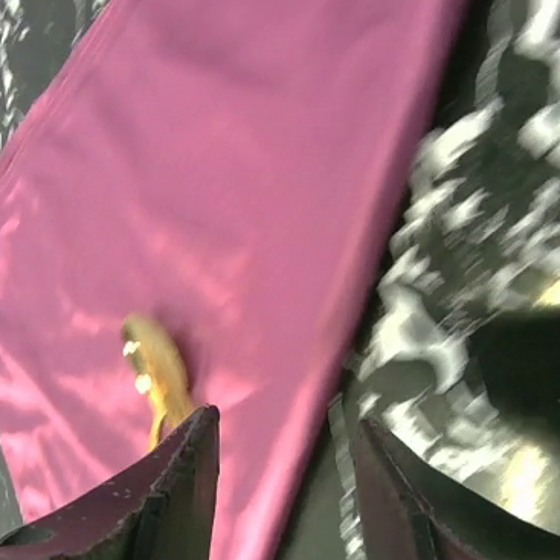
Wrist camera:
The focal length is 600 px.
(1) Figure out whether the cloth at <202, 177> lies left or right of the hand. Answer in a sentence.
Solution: For alignment with the cloth at <202, 177>, the direction of travel is left.
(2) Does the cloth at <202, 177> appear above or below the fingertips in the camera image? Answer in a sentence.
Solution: The cloth at <202, 177> appears above the fingertips in the camera image.
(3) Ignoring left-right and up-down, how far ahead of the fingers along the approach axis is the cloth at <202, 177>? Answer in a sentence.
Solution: The gripper's remaining advance to be level with the cloth at <202, 177> is 0.100 metres.
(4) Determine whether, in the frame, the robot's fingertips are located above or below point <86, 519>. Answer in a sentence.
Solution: The robot's fingertips appear above point <86, 519> in the frame.
